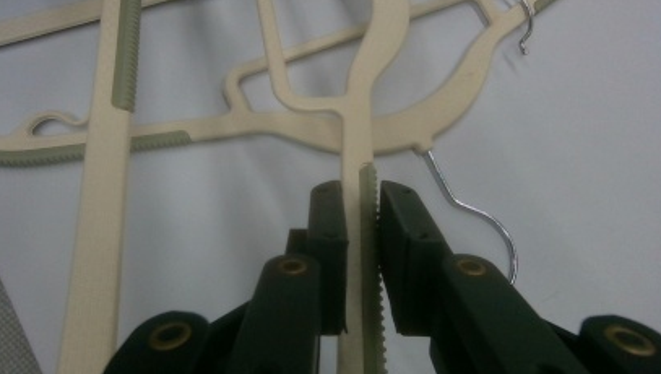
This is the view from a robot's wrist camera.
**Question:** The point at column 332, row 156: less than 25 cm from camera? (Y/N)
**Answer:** Y

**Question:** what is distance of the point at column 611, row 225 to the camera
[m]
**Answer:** Looks like 0.180 m.

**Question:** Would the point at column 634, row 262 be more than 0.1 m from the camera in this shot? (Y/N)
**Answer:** Y

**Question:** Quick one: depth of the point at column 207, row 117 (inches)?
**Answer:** It's 6.4 in away.

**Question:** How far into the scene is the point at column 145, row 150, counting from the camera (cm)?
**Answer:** Maybe 15.9 cm.

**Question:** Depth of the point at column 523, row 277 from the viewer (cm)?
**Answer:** 16.7 cm or so.

